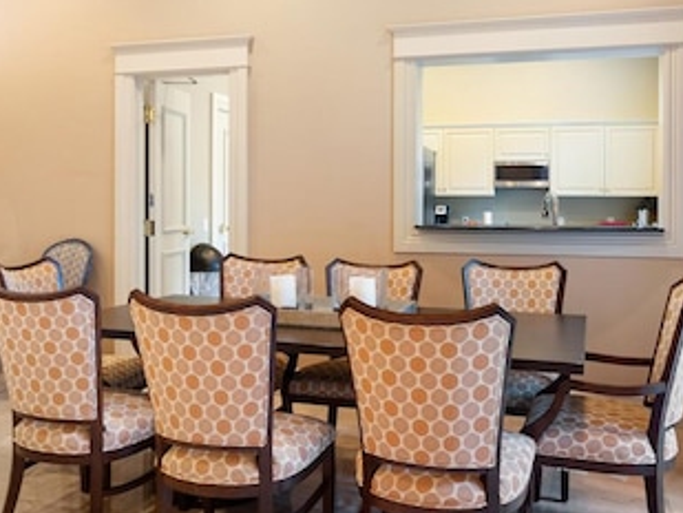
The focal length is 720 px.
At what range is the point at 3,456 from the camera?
11.6 feet

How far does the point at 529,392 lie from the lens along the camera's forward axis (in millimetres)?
3165

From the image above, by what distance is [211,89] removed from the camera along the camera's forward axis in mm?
6306

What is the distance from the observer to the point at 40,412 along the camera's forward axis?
2529 mm

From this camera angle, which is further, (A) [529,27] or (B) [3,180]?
(B) [3,180]

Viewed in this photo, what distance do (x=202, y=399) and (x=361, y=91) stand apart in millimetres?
2638

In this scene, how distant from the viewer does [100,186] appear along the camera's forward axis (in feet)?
16.2

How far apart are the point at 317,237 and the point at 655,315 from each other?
6.56 feet

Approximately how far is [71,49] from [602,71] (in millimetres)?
5097

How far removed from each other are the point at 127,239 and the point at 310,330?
257 centimetres

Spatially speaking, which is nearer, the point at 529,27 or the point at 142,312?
the point at 142,312

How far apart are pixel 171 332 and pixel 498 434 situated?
98 cm

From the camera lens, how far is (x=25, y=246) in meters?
5.11

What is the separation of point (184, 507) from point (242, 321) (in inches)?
49.0

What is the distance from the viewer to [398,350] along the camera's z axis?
1964 millimetres

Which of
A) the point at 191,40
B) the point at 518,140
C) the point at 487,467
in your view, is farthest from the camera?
the point at 518,140

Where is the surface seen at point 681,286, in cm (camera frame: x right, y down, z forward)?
(127, 10, 270)

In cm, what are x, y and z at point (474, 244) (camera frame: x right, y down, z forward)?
(78, -8, 424)

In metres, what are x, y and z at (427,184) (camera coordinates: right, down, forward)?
(0.89, -0.76, 7.42)

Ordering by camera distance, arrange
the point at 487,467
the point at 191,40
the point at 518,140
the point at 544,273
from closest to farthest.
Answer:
the point at 487,467 → the point at 544,273 → the point at 191,40 → the point at 518,140

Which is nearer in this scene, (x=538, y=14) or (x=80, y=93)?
(x=538, y=14)

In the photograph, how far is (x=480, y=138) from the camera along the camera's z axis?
7.40 meters

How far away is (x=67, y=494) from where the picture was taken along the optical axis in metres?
3.09
